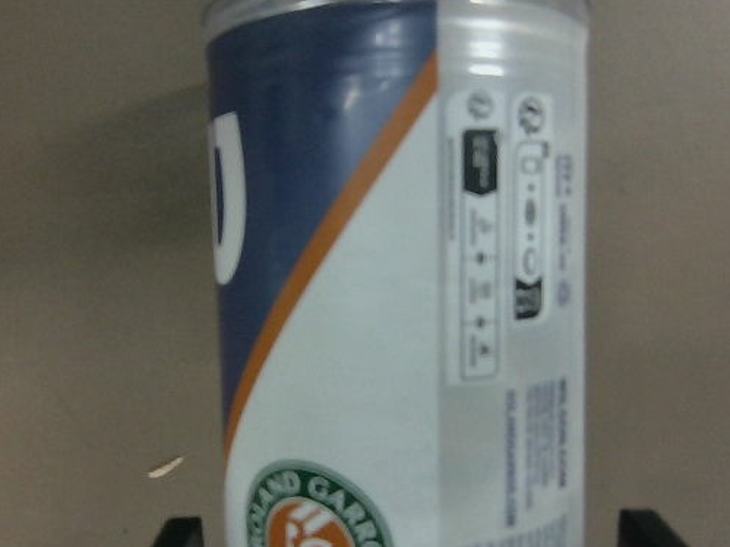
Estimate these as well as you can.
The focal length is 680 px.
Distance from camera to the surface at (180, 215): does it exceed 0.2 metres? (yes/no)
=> No
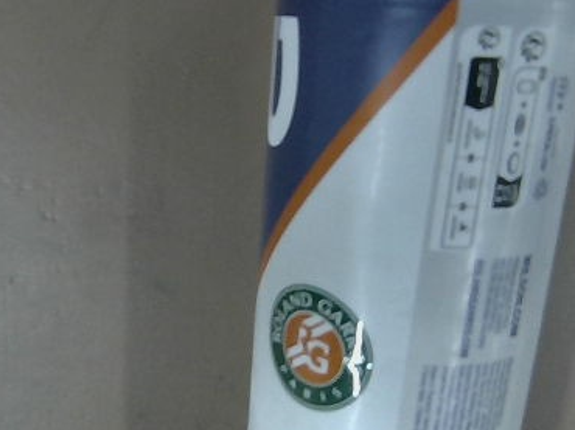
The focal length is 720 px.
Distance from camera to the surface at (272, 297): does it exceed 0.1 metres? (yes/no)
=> Yes
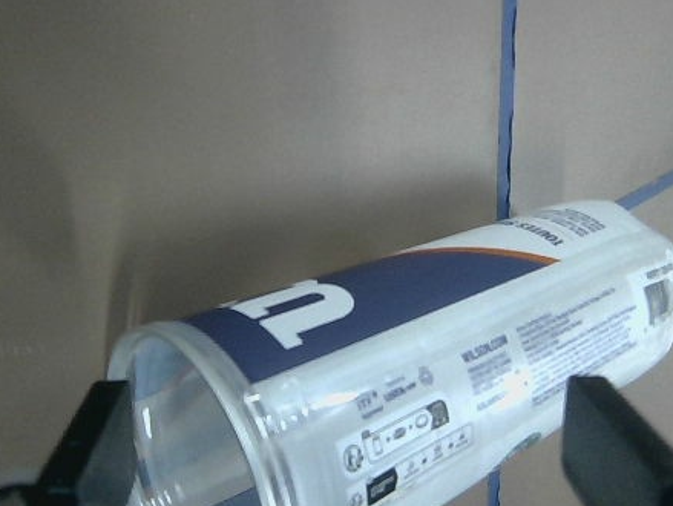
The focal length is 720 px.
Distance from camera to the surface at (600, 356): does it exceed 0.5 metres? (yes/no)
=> No
